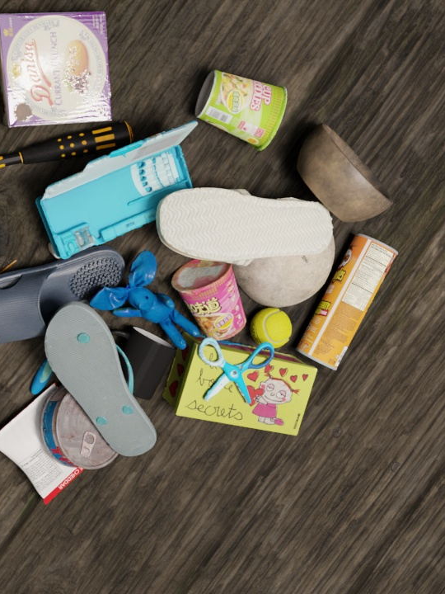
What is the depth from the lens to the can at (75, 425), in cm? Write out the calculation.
Opposite edges: (49, 388), (108, 464)
Real size across the view ≈ 14.4 cm
Size in the image = √((108 - 49)² + (464 - 388)²) = 96 px
Focal length ≈ 760 px
Distance from the camera = focal length · real size / size in the image = 760 · 14.4 / 96 = 114.0 cm
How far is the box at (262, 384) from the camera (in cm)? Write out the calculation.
Opposite edges: (169, 373), (310, 396)
Real size across the view ≈ 22.8 cm
Size in the image = √((310 - 169)² + (396 - 373)²) = 143 px
Distance from the camera = focal length · real size / size in the image = 760 · 22.8 / 143 = 121.2 cm
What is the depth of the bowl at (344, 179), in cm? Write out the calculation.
Opposite edges: (305, 138), (374, 217)
Real size across the view ≈ 15.7 cm
Size in the image = √((374 - 305)² + (217 - 138)²) = 105 px
Distance from the camera = focal length · real size / size in the image = 760 · 15.7 / 105 = 113.6 cm
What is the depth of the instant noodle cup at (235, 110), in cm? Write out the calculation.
Opposite edges: (201, 88), (281, 122)
Real size across the view ≈ 12.6 cm
Size in the image = √((281 - 201)² + (122 - 88)²) = 87 px
Distance from the camera = focal length · real size / size in the image = 760 · 12.6 / 87 = 110.1 cm
